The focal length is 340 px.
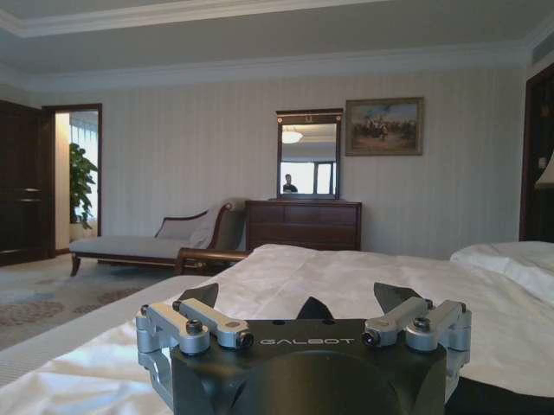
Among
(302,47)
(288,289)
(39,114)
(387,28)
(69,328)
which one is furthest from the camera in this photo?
(39,114)

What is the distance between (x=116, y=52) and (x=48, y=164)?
6.070 feet

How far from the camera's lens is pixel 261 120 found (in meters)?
3.88

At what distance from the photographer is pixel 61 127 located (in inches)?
182.81

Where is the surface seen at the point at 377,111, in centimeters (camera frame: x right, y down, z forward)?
(106.0, -105.6, 360.1)

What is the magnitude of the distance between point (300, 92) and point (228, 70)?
2.942 ft

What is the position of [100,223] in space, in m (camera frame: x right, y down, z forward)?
(-2.275, 0.156, 4.365)

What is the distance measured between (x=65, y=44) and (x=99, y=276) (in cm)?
244.4

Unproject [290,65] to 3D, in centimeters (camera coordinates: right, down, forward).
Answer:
(14.1, -163.2, 379.0)

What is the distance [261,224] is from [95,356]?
112.98 inches

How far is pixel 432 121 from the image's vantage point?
3.50m

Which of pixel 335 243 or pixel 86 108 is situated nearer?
pixel 335 243

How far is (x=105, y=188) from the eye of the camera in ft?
14.24

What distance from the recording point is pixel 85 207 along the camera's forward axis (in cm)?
488.9

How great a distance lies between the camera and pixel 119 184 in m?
4.30

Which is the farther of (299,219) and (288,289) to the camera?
(299,219)

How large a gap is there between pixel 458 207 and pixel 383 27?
189.8 cm

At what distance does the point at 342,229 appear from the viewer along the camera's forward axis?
10.672ft

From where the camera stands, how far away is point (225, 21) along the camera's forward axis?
300.8 cm

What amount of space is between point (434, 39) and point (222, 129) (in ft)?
7.83

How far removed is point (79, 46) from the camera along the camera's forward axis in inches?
139.24

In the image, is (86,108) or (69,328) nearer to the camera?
(69,328)

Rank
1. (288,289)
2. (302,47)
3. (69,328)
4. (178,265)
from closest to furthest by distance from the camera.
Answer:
(288,289)
(69,328)
(178,265)
(302,47)
